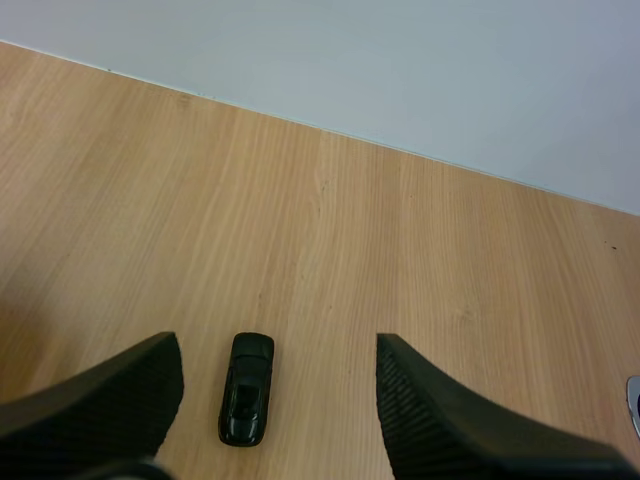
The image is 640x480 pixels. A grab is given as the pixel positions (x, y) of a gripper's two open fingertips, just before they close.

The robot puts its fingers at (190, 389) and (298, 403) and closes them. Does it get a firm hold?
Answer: Yes

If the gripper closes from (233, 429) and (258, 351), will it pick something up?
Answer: No

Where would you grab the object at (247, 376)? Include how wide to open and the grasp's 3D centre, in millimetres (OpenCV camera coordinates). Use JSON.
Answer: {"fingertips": [[206, 385], [284, 391]], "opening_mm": 49, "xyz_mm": [-48, 91, 243]}

